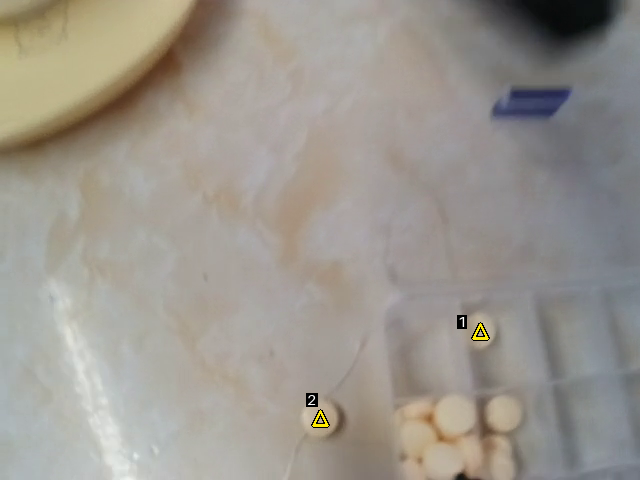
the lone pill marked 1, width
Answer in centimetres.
About 1.1 cm.
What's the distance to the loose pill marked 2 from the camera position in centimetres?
About 16.5 cm.
